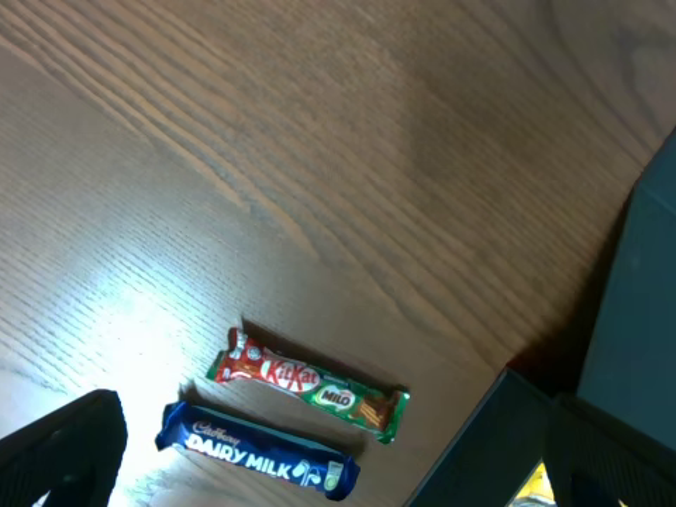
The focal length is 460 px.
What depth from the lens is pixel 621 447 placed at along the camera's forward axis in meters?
0.071

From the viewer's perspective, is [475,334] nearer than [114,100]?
No

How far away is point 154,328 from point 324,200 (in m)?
0.152

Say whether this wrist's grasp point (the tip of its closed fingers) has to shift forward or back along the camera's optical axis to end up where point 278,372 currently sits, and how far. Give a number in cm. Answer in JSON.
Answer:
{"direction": "forward", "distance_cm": 21.0}

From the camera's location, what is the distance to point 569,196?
0.336m

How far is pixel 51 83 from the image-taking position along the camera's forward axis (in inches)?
11.71

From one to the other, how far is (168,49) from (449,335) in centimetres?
28.1

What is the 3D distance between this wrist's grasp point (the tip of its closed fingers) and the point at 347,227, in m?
0.236

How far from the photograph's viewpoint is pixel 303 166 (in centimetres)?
31.8

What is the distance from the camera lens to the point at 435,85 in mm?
318

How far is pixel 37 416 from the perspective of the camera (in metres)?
0.325

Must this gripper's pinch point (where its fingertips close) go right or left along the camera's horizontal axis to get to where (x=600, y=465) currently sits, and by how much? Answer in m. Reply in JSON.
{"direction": "right", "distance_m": 0.046}

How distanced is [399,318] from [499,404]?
96mm

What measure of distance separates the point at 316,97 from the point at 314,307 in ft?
0.481

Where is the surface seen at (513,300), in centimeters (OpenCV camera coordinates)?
(13.0, 3.5, 34.2)

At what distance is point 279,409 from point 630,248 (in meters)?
0.274

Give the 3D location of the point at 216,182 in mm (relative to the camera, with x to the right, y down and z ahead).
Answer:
(-84, -49, 314)

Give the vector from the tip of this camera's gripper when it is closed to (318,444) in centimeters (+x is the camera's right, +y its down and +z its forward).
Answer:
(-1.2, 11.0, 24.7)

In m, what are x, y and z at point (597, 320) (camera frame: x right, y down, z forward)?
(0.165, 0.043, 0.292)

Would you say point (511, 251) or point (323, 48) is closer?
point (323, 48)

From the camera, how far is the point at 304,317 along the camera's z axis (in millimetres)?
331

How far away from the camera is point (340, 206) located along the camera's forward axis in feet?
1.060

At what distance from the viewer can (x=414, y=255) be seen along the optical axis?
1.089 ft

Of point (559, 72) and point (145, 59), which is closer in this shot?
point (145, 59)

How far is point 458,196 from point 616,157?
0.121 metres
